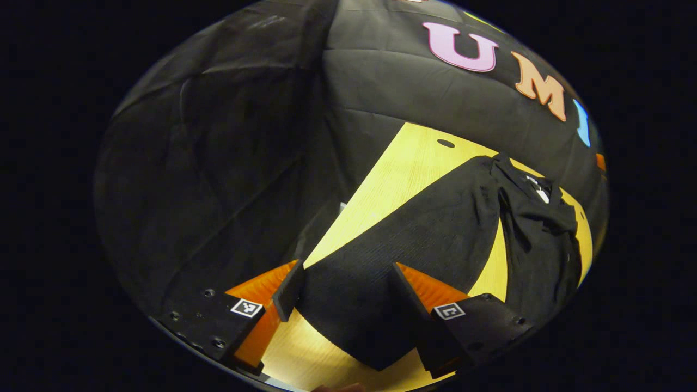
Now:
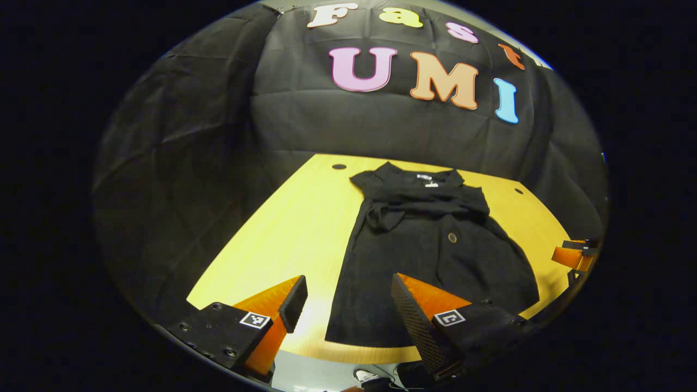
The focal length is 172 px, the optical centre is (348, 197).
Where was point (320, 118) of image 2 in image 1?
[416, 83]
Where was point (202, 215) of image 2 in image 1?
[247, 179]
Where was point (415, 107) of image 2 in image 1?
[518, 101]
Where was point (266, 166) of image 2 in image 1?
[334, 129]
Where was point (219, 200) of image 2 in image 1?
[273, 161]
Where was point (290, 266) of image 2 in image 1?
hidden
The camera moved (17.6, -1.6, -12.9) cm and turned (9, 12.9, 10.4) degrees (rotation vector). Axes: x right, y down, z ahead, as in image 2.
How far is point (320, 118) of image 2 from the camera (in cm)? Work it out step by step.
Match in image 1: (416, 83)
Lens distortion: too large to triangulate
Depth: about 70.0 cm
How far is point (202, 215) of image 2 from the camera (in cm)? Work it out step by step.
Match in image 1: (247, 179)
Lens distortion: too large to triangulate
Depth: about 42.9 cm
